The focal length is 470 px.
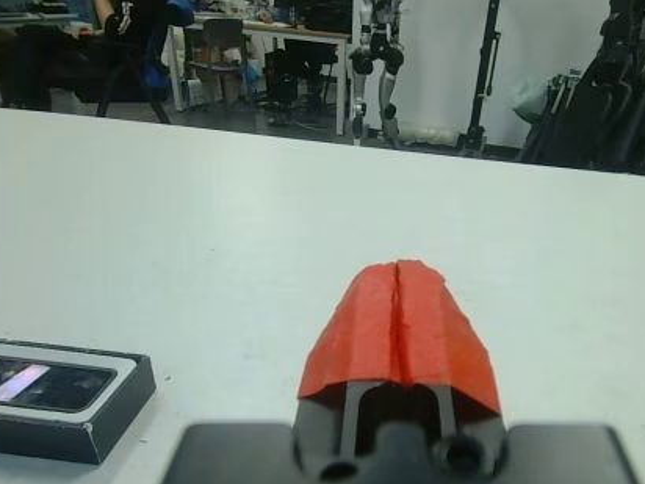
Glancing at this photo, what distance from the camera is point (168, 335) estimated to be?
27.8cm

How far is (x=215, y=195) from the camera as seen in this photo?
19.22 inches

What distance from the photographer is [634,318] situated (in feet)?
0.974

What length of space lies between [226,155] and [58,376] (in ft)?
1.409

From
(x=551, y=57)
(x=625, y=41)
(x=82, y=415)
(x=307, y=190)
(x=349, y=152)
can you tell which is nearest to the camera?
(x=82, y=415)

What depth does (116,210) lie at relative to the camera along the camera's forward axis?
1.460ft

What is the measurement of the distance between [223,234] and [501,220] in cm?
26.4

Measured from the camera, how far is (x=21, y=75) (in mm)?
2550

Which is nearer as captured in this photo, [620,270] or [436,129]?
[620,270]

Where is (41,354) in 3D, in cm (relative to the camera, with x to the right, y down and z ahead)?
(-12.7, 5.2, 22.8)

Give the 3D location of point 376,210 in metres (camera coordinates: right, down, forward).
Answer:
(0.053, -0.030, 0.466)

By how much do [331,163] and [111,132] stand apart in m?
0.298

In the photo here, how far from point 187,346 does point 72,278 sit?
4.63 inches

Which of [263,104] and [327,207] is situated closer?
[327,207]

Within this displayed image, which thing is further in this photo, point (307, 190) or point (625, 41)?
point (625, 41)

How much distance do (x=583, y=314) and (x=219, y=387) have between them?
0.244m

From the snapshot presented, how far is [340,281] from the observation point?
1.112 ft

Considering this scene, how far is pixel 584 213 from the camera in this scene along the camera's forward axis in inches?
18.85

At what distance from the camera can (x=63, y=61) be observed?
253.1cm

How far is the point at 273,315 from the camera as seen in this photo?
298mm

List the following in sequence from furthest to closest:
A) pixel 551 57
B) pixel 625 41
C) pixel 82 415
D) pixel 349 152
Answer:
pixel 551 57
pixel 625 41
pixel 349 152
pixel 82 415

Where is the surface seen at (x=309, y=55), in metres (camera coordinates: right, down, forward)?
(-0.068, -1.208, 3.353)

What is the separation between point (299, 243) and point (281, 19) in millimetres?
3133
